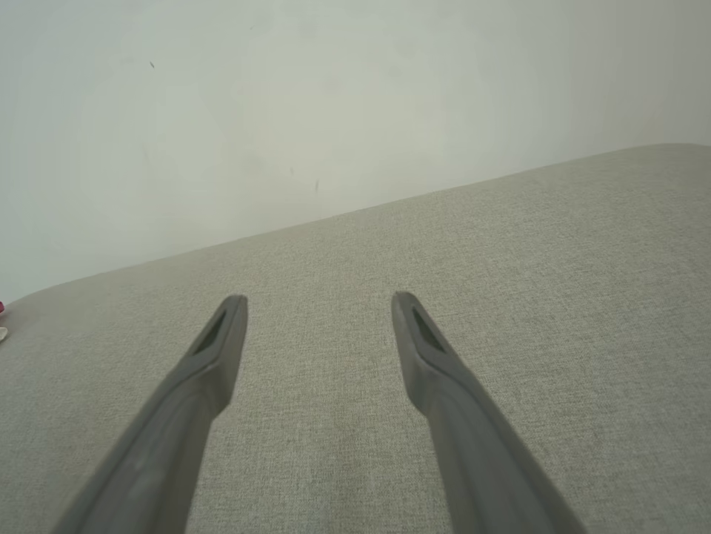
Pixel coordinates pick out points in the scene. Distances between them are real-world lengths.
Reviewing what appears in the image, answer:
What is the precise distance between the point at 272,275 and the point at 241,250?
0.370ft

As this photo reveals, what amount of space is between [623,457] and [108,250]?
33.70 inches

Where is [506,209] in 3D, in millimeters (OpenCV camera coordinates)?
(146, -55, 361)

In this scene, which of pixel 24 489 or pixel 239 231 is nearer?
pixel 24 489

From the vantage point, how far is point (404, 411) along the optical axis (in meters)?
0.198

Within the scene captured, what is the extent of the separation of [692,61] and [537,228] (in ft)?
1.518

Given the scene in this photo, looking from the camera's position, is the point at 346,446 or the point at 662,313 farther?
the point at 662,313

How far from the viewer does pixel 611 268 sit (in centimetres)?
25.1

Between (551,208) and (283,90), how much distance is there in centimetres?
42.9

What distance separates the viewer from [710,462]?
0.146 m

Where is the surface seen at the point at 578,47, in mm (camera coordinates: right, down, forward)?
(310, -305, 529)

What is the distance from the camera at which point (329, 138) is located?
60.3 cm

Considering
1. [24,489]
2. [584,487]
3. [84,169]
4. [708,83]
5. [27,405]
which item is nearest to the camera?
[584,487]

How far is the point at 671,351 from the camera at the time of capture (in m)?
0.191

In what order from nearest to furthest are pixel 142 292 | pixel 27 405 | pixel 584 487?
1. pixel 584 487
2. pixel 27 405
3. pixel 142 292

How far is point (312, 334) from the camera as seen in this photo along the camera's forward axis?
0.265m

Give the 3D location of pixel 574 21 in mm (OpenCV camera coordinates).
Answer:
(297, -333, 514)

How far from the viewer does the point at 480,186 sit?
44.1 centimetres

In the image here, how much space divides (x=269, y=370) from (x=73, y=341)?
0.251m

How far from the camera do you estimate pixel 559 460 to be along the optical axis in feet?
0.526

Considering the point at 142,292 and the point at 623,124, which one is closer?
the point at 142,292

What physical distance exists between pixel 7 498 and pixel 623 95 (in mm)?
825

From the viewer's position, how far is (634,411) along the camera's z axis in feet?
0.558
